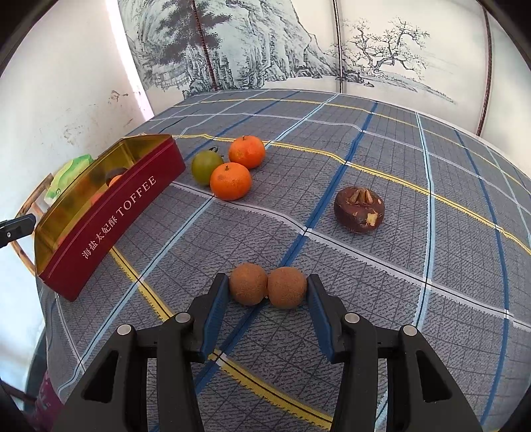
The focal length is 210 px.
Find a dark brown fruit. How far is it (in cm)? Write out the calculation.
Location: (286, 282)
Opposite edges: (267, 287), (306, 287)
Size in pixels = 306 - 267 = 39 px
Actual size ≈ 2.2 cm
Distance = focal length · actual size / size in pixels = 210 · 2.2 / 39 = 11.8 cm
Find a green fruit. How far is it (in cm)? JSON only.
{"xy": [205, 161], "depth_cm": 19.5}
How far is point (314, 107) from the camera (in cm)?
35.7
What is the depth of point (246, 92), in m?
0.532
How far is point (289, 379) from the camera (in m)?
0.090
